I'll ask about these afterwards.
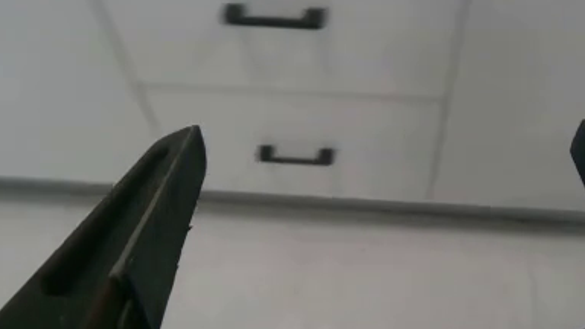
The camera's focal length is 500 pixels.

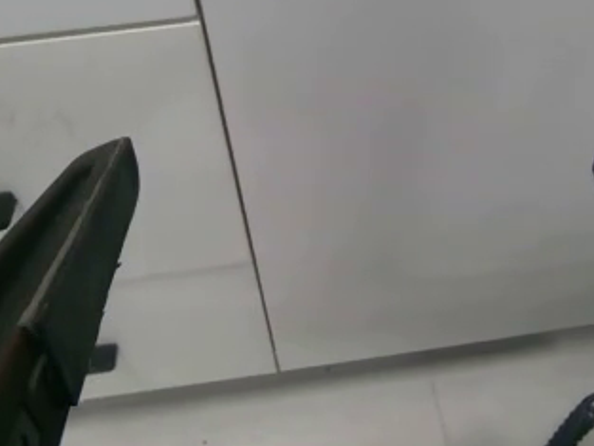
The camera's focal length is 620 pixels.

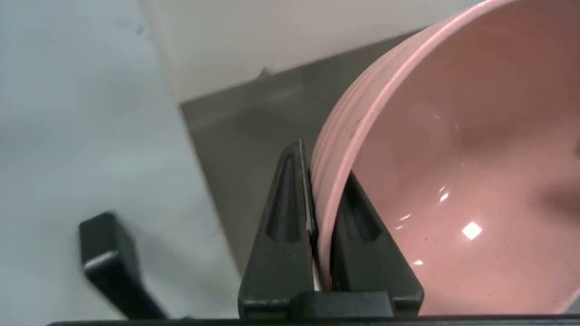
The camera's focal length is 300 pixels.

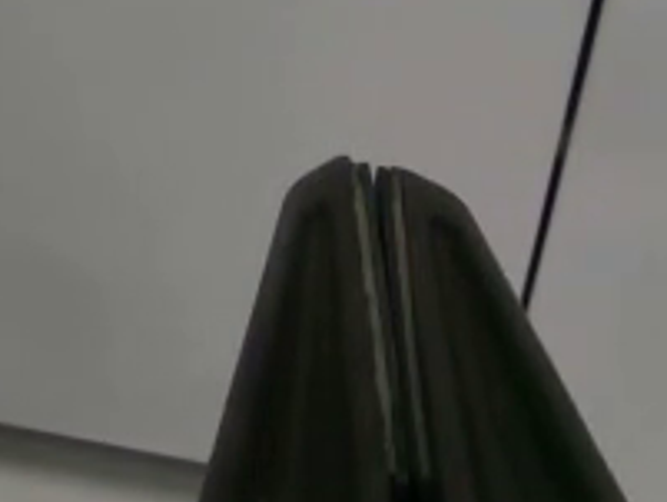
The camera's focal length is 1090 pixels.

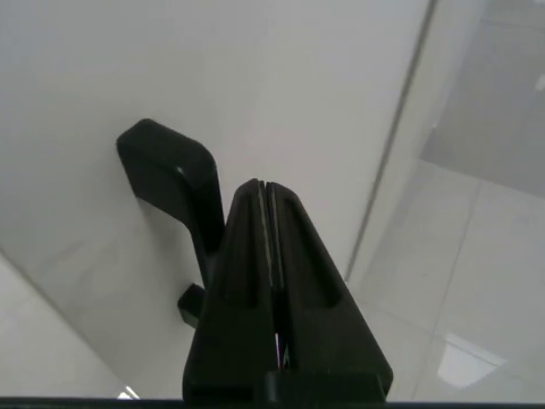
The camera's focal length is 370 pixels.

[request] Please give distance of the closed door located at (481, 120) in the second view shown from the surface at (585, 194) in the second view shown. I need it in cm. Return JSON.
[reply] {"estimate_cm": 15.0}
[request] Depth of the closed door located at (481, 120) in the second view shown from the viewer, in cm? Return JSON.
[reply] {"estimate_cm": 38.8}
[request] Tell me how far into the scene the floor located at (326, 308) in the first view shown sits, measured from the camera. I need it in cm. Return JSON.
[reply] {"estimate_cm": 76.9}
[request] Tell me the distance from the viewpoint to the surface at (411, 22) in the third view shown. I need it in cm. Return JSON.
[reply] {"estimate_cm": 18.9}
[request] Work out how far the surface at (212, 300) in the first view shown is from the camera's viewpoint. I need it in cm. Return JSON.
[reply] {"estimate_cm": 79.1}
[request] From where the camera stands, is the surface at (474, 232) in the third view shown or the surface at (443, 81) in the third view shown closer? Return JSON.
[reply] {"estimate": "surface at (443, 81) in the third view shown"}
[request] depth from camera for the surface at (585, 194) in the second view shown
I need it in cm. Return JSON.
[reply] {"estimate_cm": 47.9}
